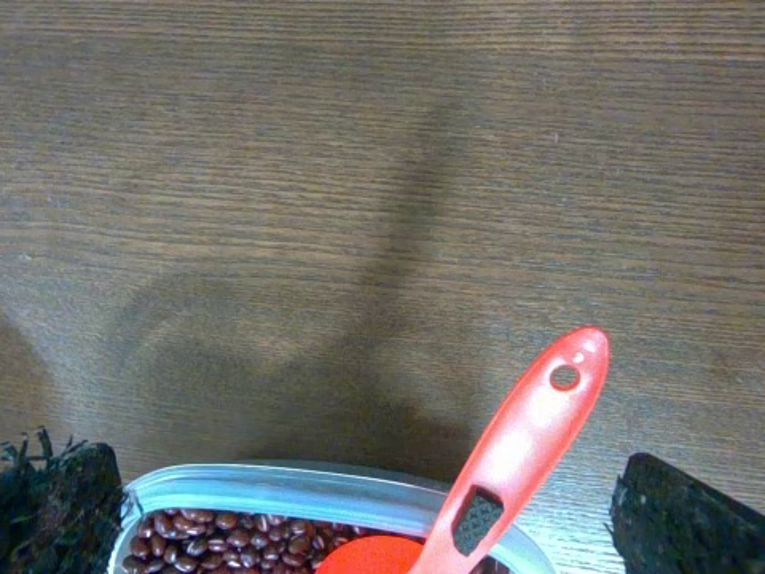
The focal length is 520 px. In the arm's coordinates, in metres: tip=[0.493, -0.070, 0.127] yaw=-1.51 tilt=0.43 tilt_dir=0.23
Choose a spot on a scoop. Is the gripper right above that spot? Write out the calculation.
Scoop: pixel (533, 429)
Spot straight below the gripper: (399, 364)
Gap right in the image ≈ 0.038 m
Gap up in the image ≈ -0.001 m
Image right, in the arm's axes = (cos(yaw), sin(yaw)) = (cos(-1.51), sin(-1.51)) = (0.061, -0.998)
Image up, in the arm's axes = (-sin(yaw), cos(yaw)) = (0.998, 0.061)
Move = gap right * image right + gap up * image up = 0.038 * (0.061, -0.998) + (-0.001) * (0.998, 0.061) = (0.001, -0.038) m
Target = tip + move = (0.493, -0.070) + (0.001, -0.038) = (0.494, -0.108) m
Length of the move = sqrt(0.001^2 + (-0.038)^2) = 0.038 m
Lined up (within 0.02 m)? 0.038 >= 0.02, so no
